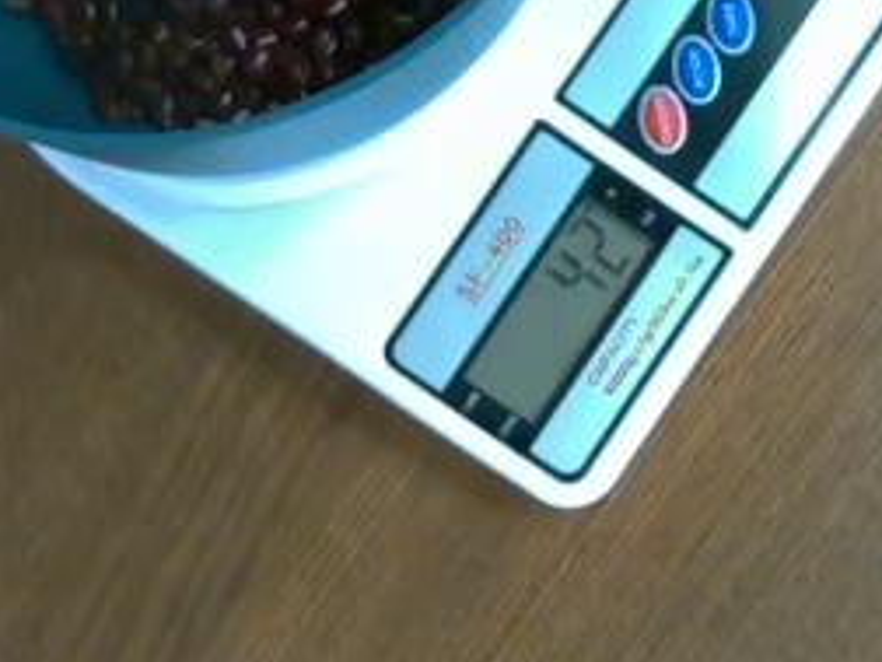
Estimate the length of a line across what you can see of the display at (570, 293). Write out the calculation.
Actual size ≈ 5.1 cm
Edges: (498, 399), (621, 220)
Size in the image = √((621 - 498)² + (399 - 220)²) = 217 px
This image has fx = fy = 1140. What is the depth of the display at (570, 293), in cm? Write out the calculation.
Distance = focal length × actual size / size in the image = 1140 × 5.1 / 217 = 26.8 cm
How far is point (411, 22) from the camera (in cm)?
24.8
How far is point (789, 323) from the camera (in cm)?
28.2
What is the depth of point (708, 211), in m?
0.270
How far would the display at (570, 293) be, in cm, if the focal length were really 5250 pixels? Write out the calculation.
Distance = focal length × actual size / size in the image = 5250 × 5.1 / 217 = 123.4 cm
